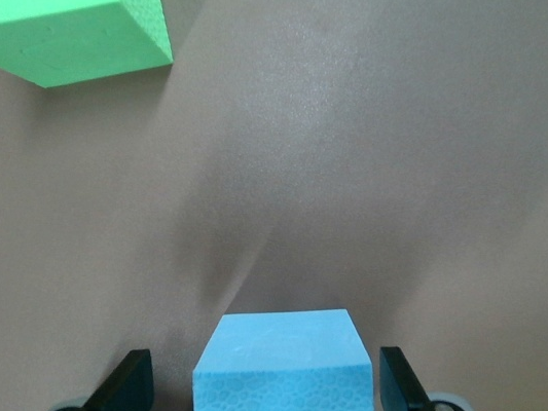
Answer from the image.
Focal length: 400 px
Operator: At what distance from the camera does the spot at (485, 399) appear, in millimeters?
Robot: 185 millimeters.
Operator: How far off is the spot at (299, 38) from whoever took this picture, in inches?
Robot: 7.3 inches.
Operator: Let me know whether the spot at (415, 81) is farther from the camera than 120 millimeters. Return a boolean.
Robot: True
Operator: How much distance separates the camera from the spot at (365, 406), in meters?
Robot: 0.129 meters.
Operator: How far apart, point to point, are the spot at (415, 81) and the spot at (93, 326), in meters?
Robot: 0.192 meters.
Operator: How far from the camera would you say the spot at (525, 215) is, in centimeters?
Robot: 18.2 centimeters.
